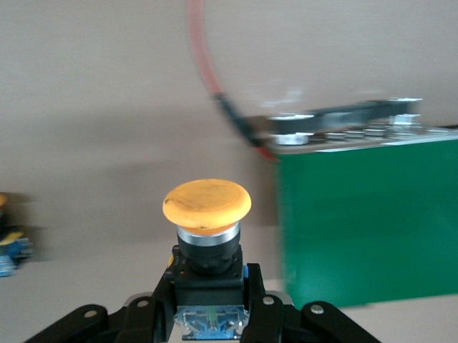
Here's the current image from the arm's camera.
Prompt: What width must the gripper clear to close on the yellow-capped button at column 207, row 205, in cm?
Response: Maybe 3.8 cm.

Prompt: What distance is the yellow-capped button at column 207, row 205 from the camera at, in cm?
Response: Close to 11.6 cm.

